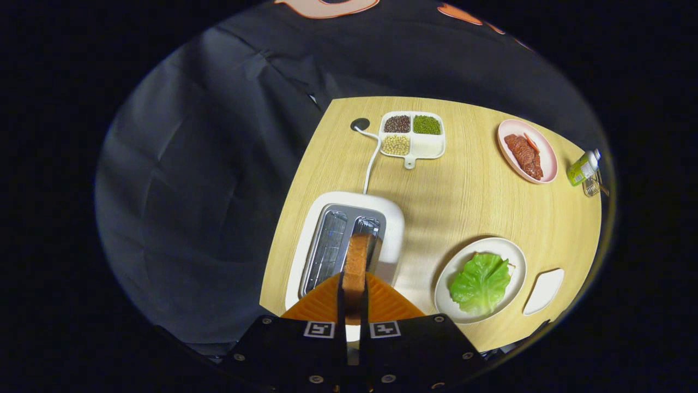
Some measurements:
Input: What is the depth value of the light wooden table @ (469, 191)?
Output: Around 12.6 inches.
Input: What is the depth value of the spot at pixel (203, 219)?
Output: Around 20.4 inches.
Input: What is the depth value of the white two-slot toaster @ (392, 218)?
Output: Around 7.7 inches.
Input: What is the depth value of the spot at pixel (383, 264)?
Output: Around 7.3 inches.
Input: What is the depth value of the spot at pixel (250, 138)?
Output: Around 25.5 inches.
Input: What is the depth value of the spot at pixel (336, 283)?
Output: Around 4.8 inches.
